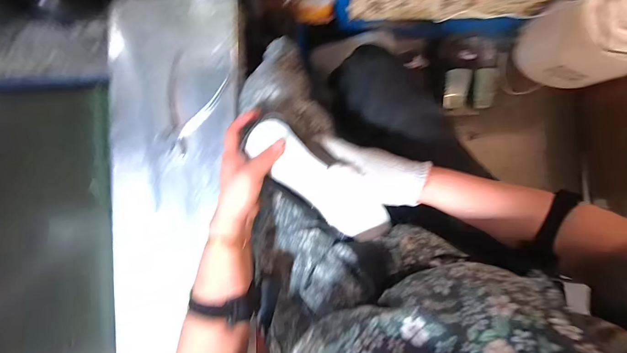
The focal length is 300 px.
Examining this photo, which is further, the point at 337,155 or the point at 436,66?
the point at 436,66

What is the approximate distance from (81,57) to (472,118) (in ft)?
4.166

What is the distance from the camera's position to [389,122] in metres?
0.487

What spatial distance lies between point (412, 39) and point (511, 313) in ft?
3.920

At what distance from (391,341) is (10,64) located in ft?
2.500

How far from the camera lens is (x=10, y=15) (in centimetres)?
56.7

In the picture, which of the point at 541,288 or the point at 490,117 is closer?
the point at 541,288

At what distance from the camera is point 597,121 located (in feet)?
3.722

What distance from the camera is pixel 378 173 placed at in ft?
1.284

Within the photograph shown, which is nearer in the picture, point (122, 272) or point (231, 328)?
point (231, 328)

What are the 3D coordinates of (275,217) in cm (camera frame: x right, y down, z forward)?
(-5.9, 6.4, 47.2)

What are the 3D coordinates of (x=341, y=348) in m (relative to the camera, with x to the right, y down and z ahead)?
(0.023, 0.140, 0.247)

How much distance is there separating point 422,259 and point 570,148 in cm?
129.6

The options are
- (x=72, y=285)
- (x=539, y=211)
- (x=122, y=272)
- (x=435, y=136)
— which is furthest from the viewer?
(x=72, y=285)

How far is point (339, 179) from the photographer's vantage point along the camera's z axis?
40.7cm

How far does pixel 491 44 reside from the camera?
1.166 metres

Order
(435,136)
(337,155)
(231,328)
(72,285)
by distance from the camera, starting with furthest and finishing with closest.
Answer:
(72,285), (435,136), (337,155), (231,328)

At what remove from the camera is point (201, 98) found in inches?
20.72

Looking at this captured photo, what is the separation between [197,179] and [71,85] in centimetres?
31.6

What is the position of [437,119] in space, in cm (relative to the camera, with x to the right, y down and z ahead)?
(19.9, -9.2, 48.9)

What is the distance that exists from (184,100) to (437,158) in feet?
1.430

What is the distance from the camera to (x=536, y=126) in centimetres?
114.6

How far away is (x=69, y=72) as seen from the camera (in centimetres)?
55.8
